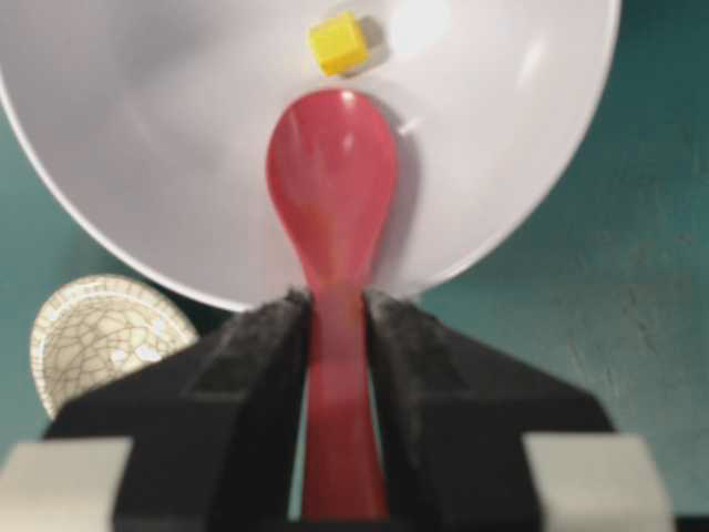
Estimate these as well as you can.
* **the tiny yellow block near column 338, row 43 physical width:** 0.5 in
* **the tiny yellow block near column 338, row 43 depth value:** 7.7 in
